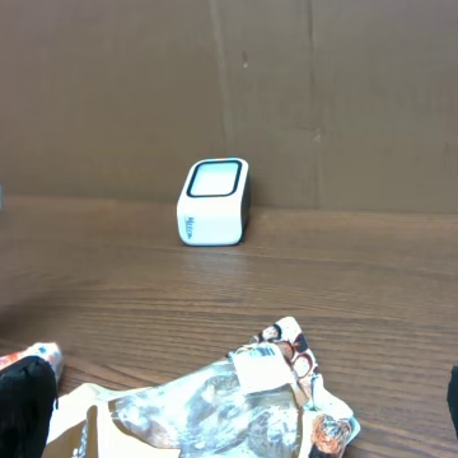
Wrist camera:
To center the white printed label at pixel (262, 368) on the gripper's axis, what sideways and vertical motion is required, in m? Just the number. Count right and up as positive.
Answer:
0.005, -0.153
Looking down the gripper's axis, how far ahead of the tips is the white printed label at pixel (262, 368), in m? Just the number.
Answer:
0.166
